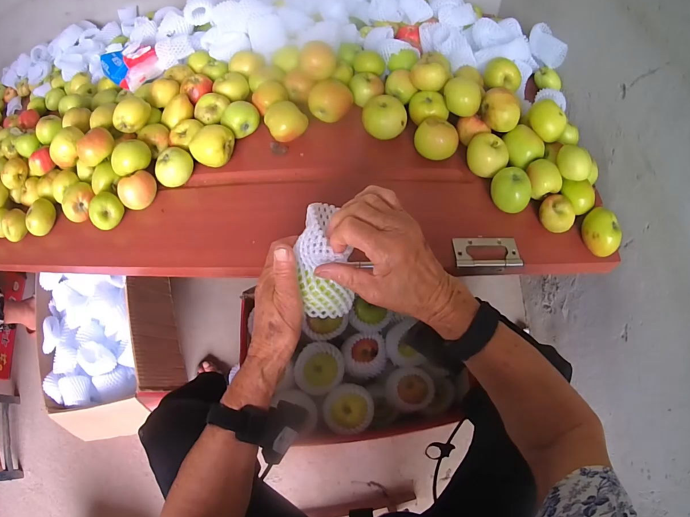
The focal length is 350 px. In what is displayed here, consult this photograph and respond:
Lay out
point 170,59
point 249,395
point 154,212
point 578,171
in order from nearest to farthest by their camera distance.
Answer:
point 249,395 < point 578,171 < point 154,212 < point 170,59

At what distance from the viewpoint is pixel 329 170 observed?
1.712 feet

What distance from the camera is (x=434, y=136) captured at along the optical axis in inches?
18.96

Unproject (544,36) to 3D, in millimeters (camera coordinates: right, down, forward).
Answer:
(435, -457, 537)

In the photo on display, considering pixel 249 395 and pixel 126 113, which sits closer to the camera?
pixel 249 395

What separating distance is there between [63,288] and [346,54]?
77.9 cm

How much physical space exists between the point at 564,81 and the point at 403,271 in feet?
2.10

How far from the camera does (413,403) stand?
1.820 ft

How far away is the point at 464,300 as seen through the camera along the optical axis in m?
0.30

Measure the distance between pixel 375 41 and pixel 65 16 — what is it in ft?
3.17

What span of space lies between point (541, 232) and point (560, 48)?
0.43m

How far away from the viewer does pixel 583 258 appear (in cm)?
46.5

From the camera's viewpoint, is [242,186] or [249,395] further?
[242,186]

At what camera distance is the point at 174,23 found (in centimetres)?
56.1

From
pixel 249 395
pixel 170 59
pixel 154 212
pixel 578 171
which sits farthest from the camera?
pixel 170 59

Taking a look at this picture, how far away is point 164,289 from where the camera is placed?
70.8 cm

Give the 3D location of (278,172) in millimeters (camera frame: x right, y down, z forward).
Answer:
(-100, -131, 516)

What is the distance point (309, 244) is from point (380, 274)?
0.07 meters

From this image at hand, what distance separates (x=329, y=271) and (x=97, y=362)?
1.798 feet

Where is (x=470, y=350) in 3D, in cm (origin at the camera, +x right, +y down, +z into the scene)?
(12.0, 8.6, 30.8)

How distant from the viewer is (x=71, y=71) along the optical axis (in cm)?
58.2

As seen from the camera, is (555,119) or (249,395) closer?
(249,395)

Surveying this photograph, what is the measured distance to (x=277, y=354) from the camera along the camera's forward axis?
0.31 meters
